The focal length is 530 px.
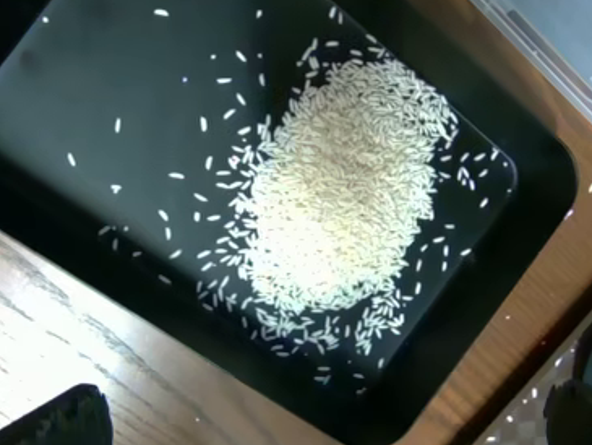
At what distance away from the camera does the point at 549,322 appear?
0.316m

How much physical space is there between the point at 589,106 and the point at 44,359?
0.329m

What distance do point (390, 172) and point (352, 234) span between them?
39mm

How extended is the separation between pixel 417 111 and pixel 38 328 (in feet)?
0.740

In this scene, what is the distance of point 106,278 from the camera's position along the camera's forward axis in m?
0.257

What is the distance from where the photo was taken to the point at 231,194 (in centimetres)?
27.2

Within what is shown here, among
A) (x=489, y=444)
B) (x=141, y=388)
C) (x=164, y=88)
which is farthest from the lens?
(x=489, y=444)

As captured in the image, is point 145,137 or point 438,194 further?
point 438,194

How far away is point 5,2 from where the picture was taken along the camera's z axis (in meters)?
0.226

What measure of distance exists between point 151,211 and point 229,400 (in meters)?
0.111

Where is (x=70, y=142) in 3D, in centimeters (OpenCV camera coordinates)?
(-10.7, -3.8, 25.7)

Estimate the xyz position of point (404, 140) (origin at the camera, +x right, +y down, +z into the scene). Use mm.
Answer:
(59, -44, 282)

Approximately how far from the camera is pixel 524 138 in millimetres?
274

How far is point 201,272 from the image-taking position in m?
0.275

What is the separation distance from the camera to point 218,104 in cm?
26.5

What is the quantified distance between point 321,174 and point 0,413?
204 millimetres

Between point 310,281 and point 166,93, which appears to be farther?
point 310,281

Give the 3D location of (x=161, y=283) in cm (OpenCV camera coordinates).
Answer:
(-6.8, 3.1, 27.2)

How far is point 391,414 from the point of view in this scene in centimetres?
28.2

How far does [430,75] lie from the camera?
0.276 metres

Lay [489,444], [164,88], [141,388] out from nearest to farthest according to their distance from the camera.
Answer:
[164,88], [141,388], [489,444]

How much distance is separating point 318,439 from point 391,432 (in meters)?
0.051

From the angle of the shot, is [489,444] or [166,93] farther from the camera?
[489,444]
